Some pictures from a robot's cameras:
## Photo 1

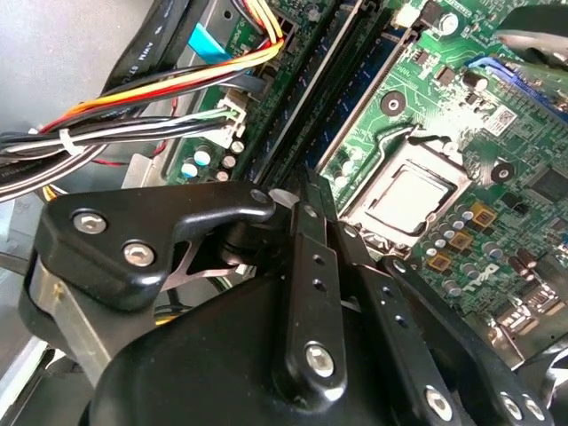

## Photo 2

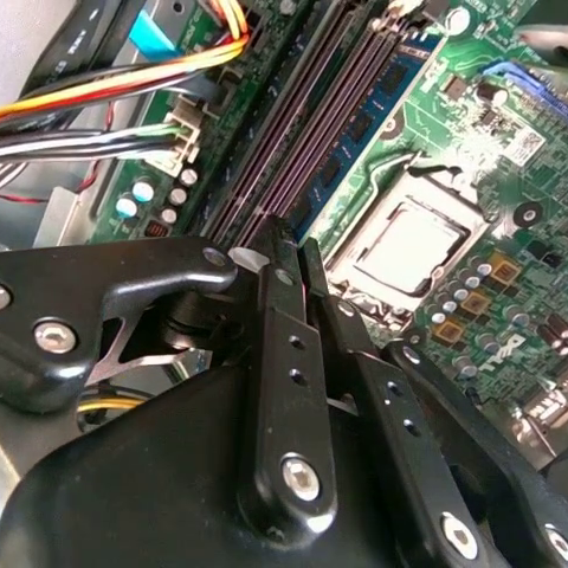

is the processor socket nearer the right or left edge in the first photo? right
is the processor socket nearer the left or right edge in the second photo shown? right
